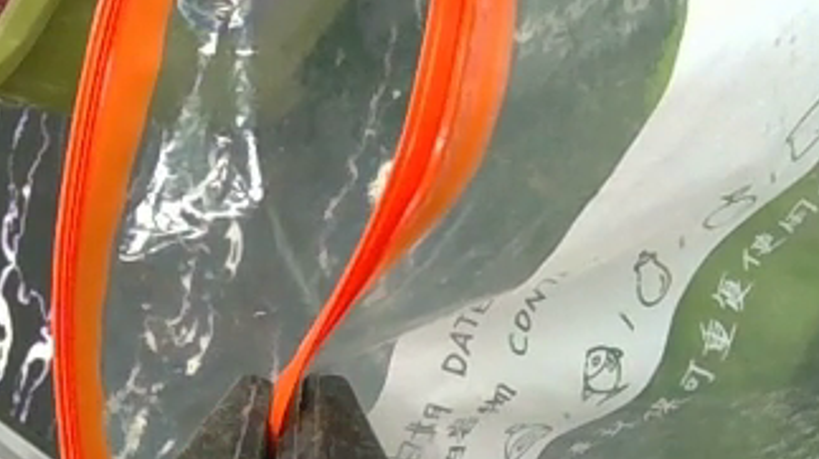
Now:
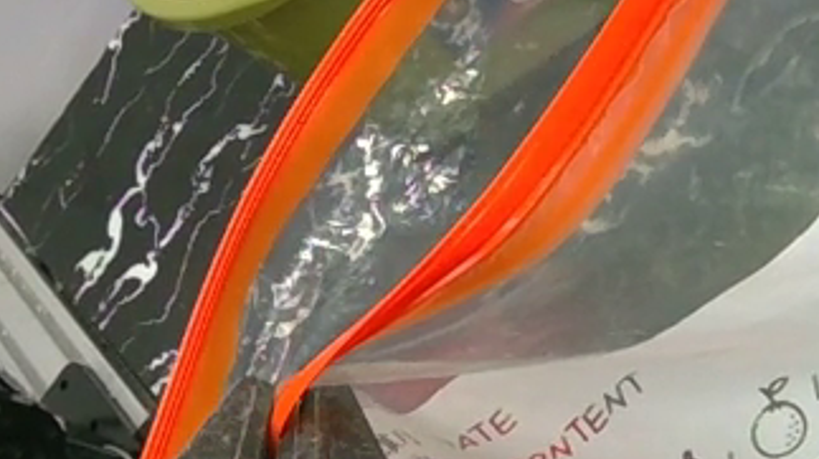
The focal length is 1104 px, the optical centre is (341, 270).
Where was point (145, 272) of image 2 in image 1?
[45, 349]
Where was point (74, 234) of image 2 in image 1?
out of view
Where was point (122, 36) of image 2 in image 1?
out of view
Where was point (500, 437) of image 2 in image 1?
out of view
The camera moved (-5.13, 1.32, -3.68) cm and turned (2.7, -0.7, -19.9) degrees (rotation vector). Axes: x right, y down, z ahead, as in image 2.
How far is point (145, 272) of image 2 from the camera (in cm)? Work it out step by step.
Match in image 1: (45, 349)
Lens distortion: small
Without the rotation = (45, 349) rotated by (-2.7, 0.7, 19.9) degrees = (40, 297)
Parallax in x = 40 - 145 = -105 px
Pixels from centre = 40 - 341 = -301 px
Depth = (focal length * move right - pixels from centre * move ahead) / parallax = (1104 * (-5.13) - (-301) * (-3.68)) / (-105) = (-5663.52 - 1107.68) / (-105) = -6771.2 / (-105) = 64.5 cm
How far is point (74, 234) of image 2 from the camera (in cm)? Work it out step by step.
Match in image 1: out of view, so can't triangulate
Depth by eye ≈ 68.4 cm
